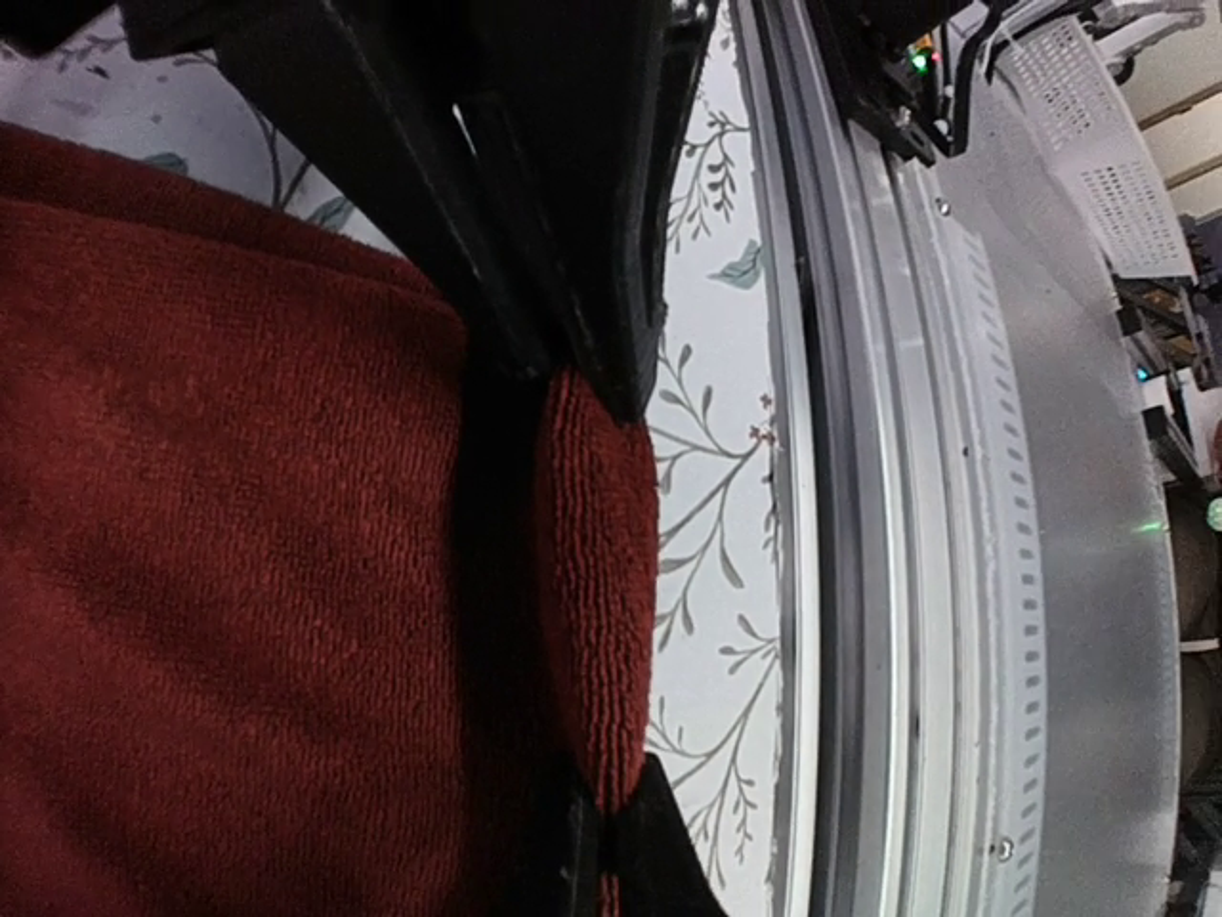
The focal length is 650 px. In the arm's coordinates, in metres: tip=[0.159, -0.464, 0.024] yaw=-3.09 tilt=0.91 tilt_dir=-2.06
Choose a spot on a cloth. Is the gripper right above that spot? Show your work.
Cloth: pixel (329, 574)
Spot straight below the gripper: (563, 765)
Error right in the picture ≈ -0.041 m
Error up in the picture ≈ 0.030 m
Picture right, in the arm's axes = (cos(yaw), sin(yaw)) = (cos(-3.09), sin(-3.09)) = (-0.999, -0.052)
Picture up, in the arm's axes = (-sin(yaw), cos(yaw)) = (0.052, -0.999)
Move = error right · picture right + error up · picture up = -0.041 · (-0.999, -0.052) + 0.030 · (0.052, -0.999) = (0.043, -0.028) m
Target = tip + move = (0.159, -0.464) + (0.043, -0.028) = (0.202, -0.492) m
Distance to move = √(0.043² + (-0.028)²) = 0.051 m
Lined up (within 0.02 m)? 0.051 ≥ 0.02, so no
